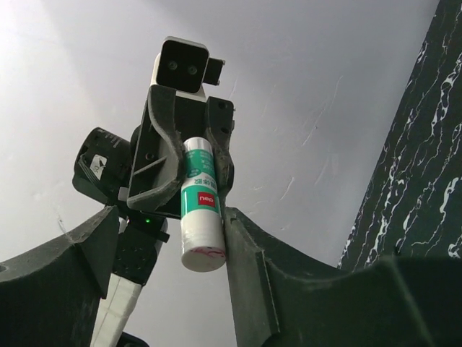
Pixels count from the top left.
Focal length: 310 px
1. Find the distance between the glue stick seen at x=203, y=256 and the camera.
~13.2 cm
2. What's the glue stick seen at x=203, y=256's width?
~1.8 cm
